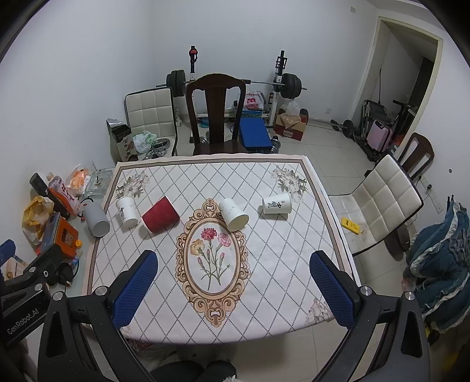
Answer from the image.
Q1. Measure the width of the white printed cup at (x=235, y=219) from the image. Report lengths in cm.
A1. 6.0cm

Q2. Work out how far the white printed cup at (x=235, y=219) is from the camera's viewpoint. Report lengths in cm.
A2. 52.3cm

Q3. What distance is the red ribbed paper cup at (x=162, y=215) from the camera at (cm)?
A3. 51.3cm

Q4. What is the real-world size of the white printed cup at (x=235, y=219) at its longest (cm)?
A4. 10.5cm

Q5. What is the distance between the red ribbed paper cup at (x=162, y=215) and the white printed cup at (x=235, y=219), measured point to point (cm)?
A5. 22.1cm

